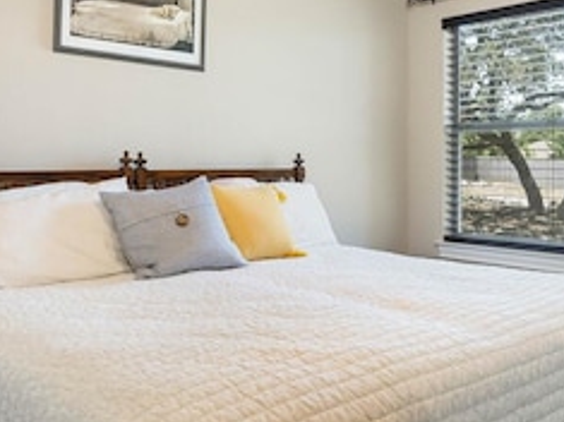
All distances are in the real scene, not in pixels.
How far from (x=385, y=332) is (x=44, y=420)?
76cm

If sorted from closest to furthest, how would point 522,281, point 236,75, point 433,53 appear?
point 522,281 → point 236,75 → point 433,53

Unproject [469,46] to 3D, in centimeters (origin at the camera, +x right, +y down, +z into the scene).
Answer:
(122, -107, 392)

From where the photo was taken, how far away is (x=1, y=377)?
146 cm

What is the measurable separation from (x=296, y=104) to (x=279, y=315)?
2.08 m

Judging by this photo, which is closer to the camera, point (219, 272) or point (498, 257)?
point (219, 272)

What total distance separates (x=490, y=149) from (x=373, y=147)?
29.1 inches

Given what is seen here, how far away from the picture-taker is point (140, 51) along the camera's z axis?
2964 millimetres

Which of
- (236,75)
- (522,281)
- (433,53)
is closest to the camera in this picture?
(522,281)

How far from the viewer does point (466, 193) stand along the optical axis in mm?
4013

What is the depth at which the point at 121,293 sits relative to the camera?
2.02 m

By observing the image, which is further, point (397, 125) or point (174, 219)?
point (397, 125)

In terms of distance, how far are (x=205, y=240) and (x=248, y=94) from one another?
4.13ft

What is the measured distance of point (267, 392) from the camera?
1.20 m

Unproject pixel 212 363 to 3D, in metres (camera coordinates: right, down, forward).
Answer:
(-0.14, 0.31, 1.35)

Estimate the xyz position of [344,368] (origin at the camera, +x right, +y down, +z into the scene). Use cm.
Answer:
(13, 31, 132)

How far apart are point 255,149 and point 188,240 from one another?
1195 millimetres

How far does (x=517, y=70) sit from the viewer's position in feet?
11.9

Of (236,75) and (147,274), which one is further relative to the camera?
(236,75)

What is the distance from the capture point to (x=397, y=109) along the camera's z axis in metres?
4.14

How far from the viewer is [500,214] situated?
3.84 m

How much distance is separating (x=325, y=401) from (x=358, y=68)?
3004mm

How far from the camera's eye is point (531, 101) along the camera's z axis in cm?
359
